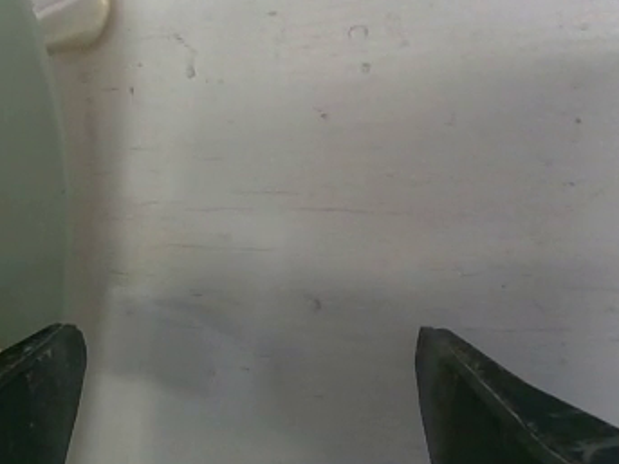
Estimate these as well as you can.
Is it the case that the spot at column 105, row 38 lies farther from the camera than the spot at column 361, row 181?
yes

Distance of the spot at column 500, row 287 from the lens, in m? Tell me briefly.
Looks like 0.144 meters.

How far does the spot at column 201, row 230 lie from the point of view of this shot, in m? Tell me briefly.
0.171 meters.

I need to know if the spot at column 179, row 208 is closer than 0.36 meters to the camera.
yes

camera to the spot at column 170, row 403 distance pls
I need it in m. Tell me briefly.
Somewhere near 0.180 meters.

